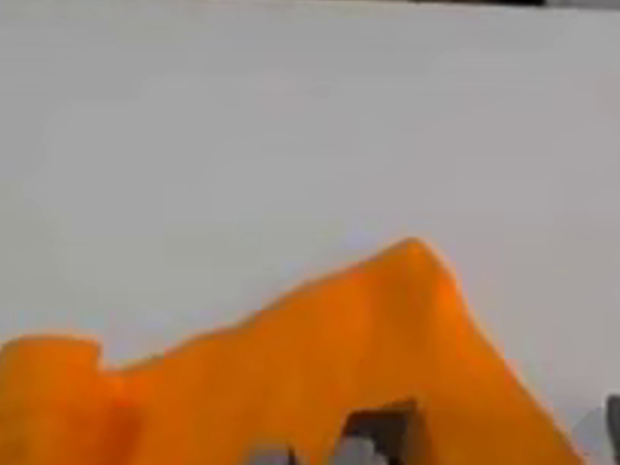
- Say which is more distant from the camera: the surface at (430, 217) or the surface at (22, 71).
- the surface at (22, 71)
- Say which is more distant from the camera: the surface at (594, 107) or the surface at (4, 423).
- the surface at (594, 107)
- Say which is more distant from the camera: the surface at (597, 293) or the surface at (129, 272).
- the surface at (129, 272)
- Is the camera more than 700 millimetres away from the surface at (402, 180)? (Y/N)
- N
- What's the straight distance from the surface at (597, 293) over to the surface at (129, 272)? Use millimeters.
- about 134 millimetres
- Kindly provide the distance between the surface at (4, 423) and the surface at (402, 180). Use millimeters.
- about 132 millimetres
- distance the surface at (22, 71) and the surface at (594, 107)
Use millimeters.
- about 221 millimetres
